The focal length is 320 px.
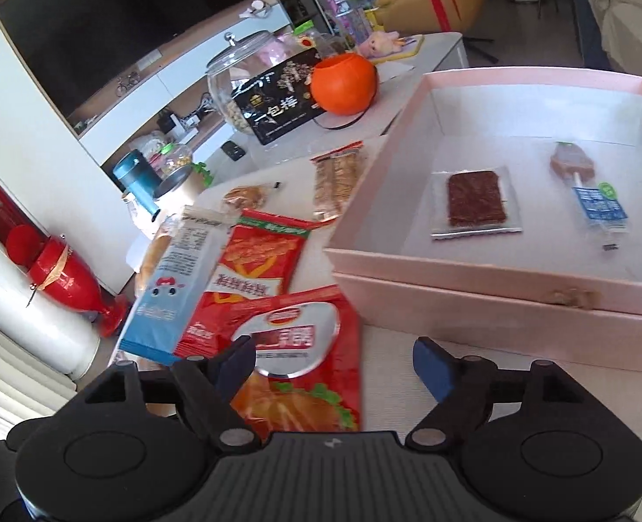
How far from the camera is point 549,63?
47.81 inches

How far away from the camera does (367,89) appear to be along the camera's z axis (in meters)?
0.60

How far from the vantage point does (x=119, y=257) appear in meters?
1.51

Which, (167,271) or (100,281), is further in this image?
(100,281)

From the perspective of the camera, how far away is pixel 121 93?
136.3cm

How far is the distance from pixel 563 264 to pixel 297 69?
72.4 centimetres

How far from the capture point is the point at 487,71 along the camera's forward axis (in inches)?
7.68

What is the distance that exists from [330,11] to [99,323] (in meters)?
3.14

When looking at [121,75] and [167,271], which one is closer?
[167,271]

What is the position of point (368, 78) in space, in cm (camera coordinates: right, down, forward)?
(9.3, -37.2, 58.3)

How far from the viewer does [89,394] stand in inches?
2.52

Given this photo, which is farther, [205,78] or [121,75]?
[205,78]

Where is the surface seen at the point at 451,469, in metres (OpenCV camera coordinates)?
(0.022, 0.036, 0.044)

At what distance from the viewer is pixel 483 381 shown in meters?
0.07

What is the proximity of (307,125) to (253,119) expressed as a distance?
0.13 metres

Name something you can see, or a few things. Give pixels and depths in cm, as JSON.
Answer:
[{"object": "pink box", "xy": [494, 289], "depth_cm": 10.6}]

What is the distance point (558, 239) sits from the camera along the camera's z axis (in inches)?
6.19

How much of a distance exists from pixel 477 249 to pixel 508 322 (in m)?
0.08
